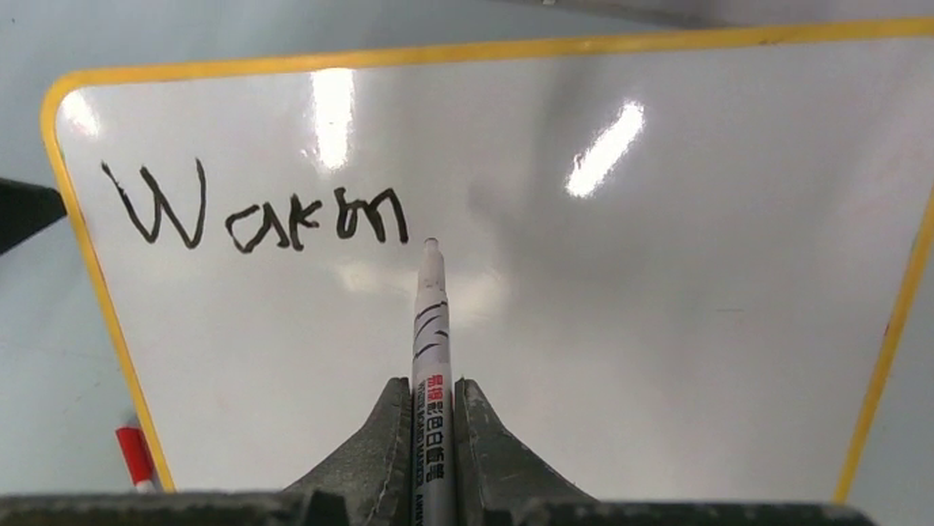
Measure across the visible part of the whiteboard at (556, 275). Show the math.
Physical size ≈ 35.7 cm
Edge pixels: (99, 300), (926, 256)
Size in pixels = √((926 − 99)² + (300 − 256)²) = 828 px
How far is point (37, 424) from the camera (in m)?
0.409
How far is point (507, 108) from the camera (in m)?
0.223
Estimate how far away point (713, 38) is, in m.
0.207
